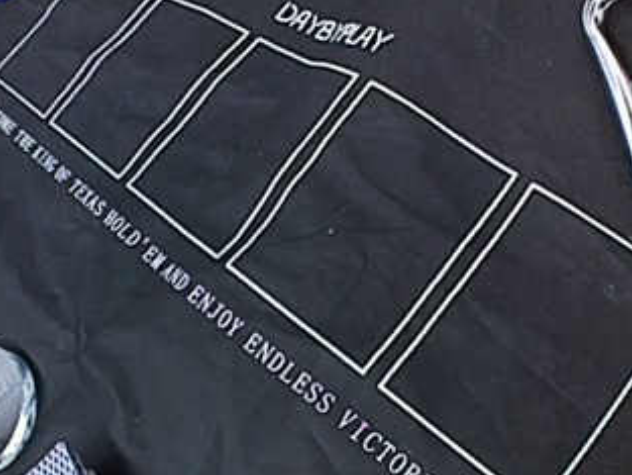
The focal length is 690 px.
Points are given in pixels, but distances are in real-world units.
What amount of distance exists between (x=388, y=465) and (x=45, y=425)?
0.485 ft

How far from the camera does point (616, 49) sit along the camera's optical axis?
0.848ft

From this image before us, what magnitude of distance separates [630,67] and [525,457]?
0.516 ft

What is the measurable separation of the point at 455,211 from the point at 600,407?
88 millimetres

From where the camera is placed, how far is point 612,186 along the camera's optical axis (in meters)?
0.238

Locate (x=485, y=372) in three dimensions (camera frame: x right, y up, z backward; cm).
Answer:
(5.8, -4.5, -22.5)

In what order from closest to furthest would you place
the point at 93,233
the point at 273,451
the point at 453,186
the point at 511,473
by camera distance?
the point at 511,473, the point at 273,451, the point at 453,186, the point at 93,233

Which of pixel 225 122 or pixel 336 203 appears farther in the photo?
pixel 225 122

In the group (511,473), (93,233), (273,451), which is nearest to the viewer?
(511,473)

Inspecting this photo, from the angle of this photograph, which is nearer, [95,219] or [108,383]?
[108,383]

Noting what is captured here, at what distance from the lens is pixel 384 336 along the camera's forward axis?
0.788 feet

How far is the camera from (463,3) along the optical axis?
0.955ft

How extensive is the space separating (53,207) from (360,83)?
0.514 ft

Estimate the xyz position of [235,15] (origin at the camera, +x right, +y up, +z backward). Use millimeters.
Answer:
(-39, 112, -332)

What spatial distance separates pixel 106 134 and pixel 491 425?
225mm

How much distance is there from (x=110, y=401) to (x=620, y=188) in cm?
21.4

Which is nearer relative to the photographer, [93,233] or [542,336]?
[542,336]

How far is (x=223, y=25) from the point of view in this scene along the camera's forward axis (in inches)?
13.04

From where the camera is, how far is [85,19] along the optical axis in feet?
1.220

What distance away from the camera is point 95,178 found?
0.314 m

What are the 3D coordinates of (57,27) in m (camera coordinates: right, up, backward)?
(-0.151, 0.128, -0.378)

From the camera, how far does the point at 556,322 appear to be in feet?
0.737

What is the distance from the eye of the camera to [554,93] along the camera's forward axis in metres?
0.260
